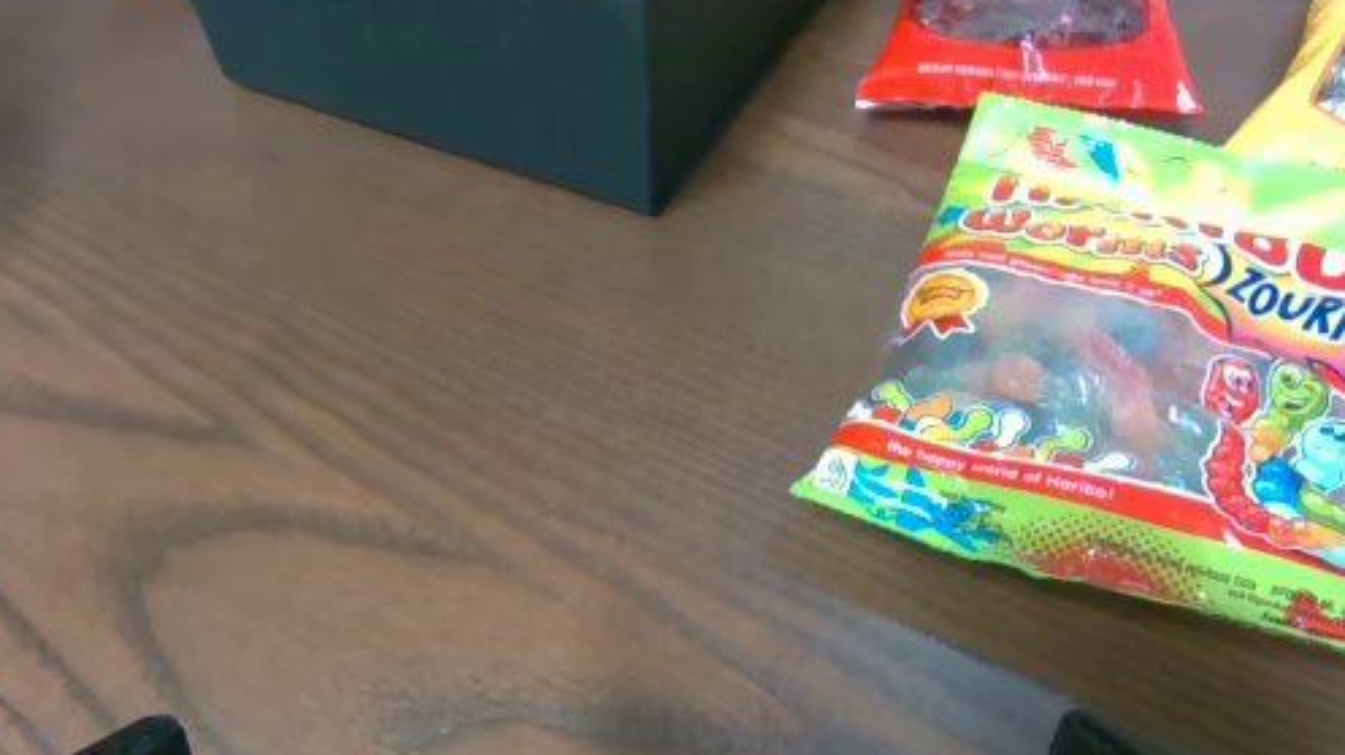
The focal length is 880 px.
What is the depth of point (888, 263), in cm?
28.3
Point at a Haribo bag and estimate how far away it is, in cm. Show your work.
Position in the image: (1067, 41)
Edges: (889, 41), (1179, 46)
Size in pixels = sqrt((1179 - 889)**2 + (46 - 41)**2) = 290 px
Real size ~ 9.5 cm
Depth = focal length * real size / size in pixels = 880 * 9.5 / 290 = 28.8 cm
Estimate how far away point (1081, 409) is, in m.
0.220
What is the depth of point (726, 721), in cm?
20.3
